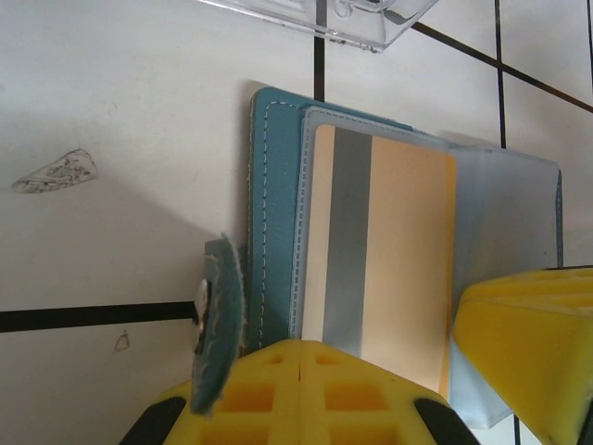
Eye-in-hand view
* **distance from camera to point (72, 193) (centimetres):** 7.6
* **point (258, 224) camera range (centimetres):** 9.3
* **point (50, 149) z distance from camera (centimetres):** 7.5
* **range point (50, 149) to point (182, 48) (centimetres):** 3.9
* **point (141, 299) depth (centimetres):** 8.2
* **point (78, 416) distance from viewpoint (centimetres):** 7.4
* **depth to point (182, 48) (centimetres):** 9.1
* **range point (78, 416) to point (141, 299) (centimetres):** 2.6
